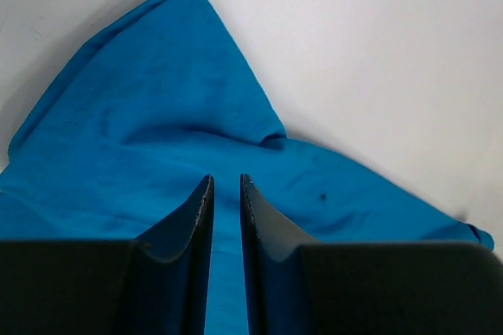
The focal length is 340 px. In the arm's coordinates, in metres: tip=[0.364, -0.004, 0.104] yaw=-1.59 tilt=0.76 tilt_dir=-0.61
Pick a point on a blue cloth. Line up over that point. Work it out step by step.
Blue cloth: pixel (158, 105)
Spot straight below the gripper: (167, 137)
Offset right in the image ≈ -0.003 m
Offset up in the image ≈ 0.020 m
Image right, in the arm's axes = (cos(yaw), sin(yaw)) = (cos(-1.59), sin(-1.59)) = (-0.019, -1.000)
Image up, in the arm's axes = (-sin(yaw), cos(yaw)) = (1.000, -0.019)
Move = offset right × image right + offset up × image up = -0.003 × (-0.019, -1.000) + 0.020 × (1.000, -0.019) = (0.020, 0.003) m
Goal = tip + move = (0.364, -0.004) + (0.020, 0.003) = (0.384, -0.001) m
Length of the move = √(0.020² + 0.003²) = 0.02022 m
Lined up to begin with (within 0.02 m)? 0.02022 ≥ 0.02, so no
